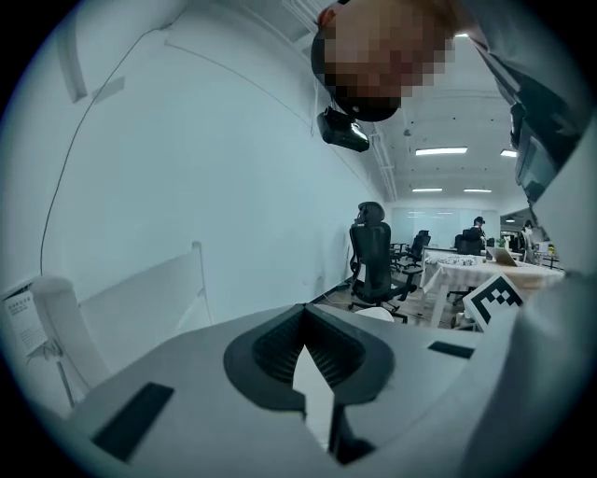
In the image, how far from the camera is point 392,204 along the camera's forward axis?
5.45 metres

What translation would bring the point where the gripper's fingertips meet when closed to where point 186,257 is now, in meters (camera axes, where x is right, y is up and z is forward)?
(-0.213, 0.017, 0.105)

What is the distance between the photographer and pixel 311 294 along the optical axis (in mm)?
1525

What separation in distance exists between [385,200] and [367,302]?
5.84 m

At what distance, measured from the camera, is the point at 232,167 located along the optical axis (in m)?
0.77

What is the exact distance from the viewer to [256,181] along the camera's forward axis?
3.002ft

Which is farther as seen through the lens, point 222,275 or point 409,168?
point 409,168

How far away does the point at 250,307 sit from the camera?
0.93 meters

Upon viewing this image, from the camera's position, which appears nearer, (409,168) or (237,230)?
(237,230)

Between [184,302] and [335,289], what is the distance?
2.07 meters

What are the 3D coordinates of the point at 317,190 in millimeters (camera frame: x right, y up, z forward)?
(203, 510, 1488)

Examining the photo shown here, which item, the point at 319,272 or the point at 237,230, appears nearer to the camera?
the point at 237,230

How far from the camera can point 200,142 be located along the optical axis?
595 millimetres

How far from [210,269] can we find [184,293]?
2.036 feet

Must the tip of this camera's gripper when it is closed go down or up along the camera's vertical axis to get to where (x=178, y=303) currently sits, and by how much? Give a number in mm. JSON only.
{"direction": "down", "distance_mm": 46}

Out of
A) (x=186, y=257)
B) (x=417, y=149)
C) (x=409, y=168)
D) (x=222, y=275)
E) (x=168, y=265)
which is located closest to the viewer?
(x=168, y=265)

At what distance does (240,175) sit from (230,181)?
82 millimetres

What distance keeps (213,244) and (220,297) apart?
0.33 metres

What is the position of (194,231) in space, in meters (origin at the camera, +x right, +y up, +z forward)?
(-0.549, 0.034, 0.642)

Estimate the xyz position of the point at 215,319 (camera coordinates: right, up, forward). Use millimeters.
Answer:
(-520, -511, 725)

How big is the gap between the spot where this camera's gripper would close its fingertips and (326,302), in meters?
1.75

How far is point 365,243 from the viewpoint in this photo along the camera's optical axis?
1149mm

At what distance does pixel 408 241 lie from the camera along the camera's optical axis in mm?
5015

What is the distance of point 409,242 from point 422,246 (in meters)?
2.50

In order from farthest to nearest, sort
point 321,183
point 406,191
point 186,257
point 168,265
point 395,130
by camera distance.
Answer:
point 406,191
point 395,130
point 321,183
point 186,257
point 168,265

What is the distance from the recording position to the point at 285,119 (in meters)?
1.05

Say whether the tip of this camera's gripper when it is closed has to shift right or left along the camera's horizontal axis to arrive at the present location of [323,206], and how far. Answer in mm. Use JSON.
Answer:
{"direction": "right", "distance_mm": 272}
